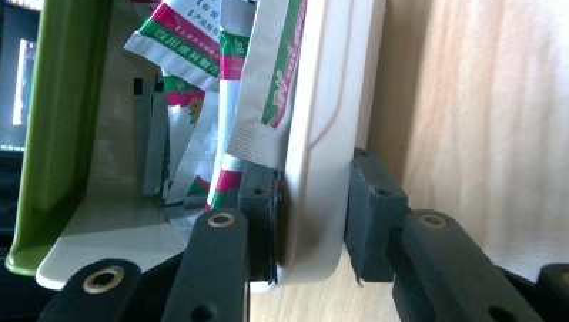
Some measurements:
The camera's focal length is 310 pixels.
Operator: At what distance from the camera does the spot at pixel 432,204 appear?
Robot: approximately 11.5 centimetres
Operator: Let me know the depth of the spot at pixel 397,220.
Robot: approximately 7.4 centimetres
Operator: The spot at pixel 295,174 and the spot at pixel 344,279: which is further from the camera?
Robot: the spot at pixel 344,279
